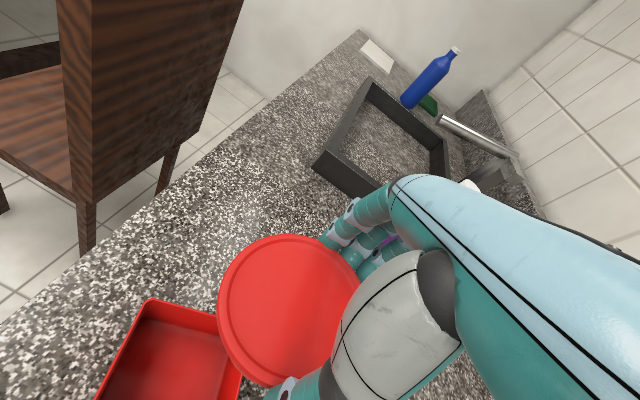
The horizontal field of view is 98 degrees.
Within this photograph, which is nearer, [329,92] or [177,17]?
[177,17]

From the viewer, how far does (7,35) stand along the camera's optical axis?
1.490m

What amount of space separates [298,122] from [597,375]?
877 millimetres

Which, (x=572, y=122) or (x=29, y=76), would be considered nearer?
(x=29, y=76)

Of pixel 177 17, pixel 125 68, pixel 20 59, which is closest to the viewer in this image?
pixel 125 68

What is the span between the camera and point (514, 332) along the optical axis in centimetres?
5.7

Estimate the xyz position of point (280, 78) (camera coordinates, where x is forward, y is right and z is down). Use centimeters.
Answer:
(230.5, -32.6, -100.1)

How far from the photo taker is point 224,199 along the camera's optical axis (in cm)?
56.8

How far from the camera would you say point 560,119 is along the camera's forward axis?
3.957ft

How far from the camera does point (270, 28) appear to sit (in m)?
2.092

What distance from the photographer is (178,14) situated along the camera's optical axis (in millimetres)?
585

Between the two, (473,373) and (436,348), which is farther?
(473,373)

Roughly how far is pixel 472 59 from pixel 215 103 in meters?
1.809

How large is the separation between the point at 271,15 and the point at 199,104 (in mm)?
1476

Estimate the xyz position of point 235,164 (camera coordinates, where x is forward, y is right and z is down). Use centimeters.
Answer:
(63.6, -19.2, -8.1)

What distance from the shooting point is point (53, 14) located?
5.676ft

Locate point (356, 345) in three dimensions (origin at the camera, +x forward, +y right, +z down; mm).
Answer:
(90, 12, 47)

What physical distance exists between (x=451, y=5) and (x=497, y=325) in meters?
2.189

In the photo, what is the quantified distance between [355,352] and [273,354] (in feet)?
0.298

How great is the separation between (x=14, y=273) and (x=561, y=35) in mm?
2828

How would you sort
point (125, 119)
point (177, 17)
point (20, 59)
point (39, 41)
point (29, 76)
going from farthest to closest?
point (39, 41)
point (20, 59)
point (29, 76)
point (125, 119)
point (177, 17)

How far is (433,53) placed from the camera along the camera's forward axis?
74.37 inches

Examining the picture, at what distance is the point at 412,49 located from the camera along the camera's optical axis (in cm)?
191.0
